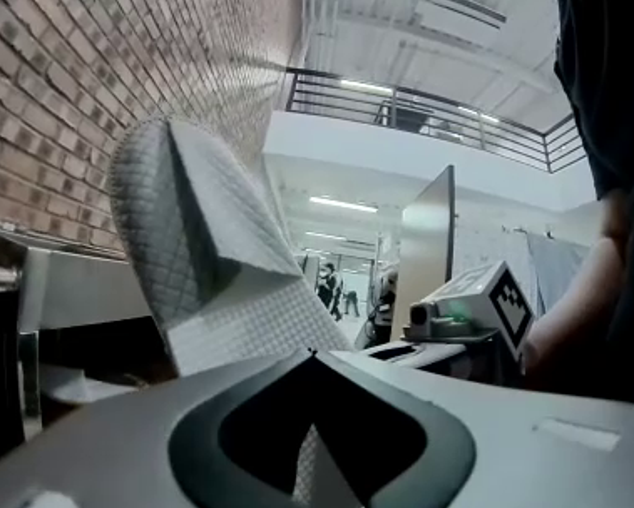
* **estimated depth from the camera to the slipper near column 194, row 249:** 14cm.
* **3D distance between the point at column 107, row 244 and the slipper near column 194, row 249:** 91cm.
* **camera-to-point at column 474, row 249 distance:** 204cm.
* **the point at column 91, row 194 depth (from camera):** 62cm.
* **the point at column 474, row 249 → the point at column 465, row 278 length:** 220cm.
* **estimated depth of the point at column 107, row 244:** 75cm.
